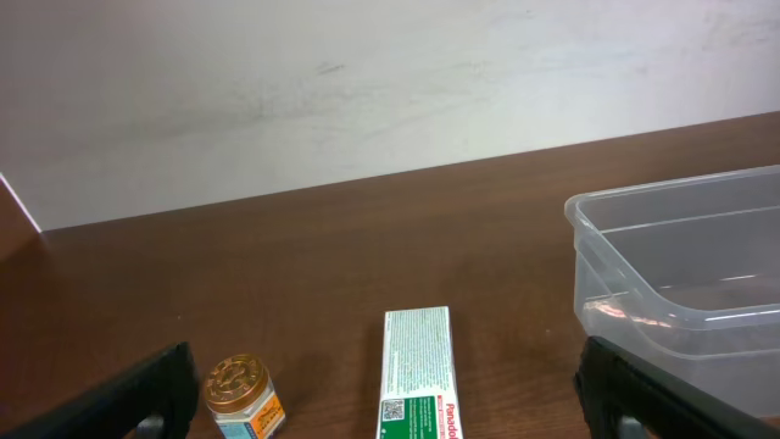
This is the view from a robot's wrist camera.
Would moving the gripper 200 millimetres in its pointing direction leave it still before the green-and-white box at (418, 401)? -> Nope.
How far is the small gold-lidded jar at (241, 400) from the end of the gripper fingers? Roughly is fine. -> The small gold-lidded jar at (241, 400) is 184 millimetres away.
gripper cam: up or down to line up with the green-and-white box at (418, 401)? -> Head down to aim at the green-and-white box at (418, 401).
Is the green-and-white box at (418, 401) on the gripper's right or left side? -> I'm going with right.
